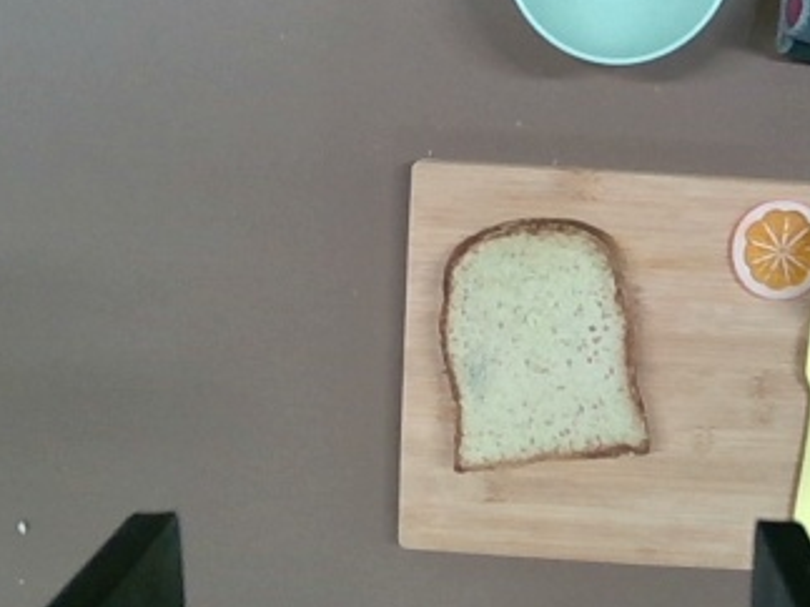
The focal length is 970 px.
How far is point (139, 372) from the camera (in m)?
0.59
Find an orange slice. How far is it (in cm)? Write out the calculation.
Position in the image: (781, 237)
Endpoints: (779, 201), (779, 299)
Size in pixels = 299 - 201 = 98 px
True size ≈ 5.7 cm
Distance from the camera = focal length · true size / size in pixels = 970 · 5.7 / 98 = 56.4 cm
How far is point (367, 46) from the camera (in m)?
0.57
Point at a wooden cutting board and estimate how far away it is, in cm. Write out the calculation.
Position in the image: (720, 349)
Endpoints: (674, 565), (696, 180)
Size in pixels = √((696 - 674)² + (565 - 180)²) = 386 px
True size ≈ 23.9 cm
Distance from the camera = focal length · true size / size in pixels = 970 · 23.9 / 386 = 60.1 cm
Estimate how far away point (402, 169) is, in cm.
57.4
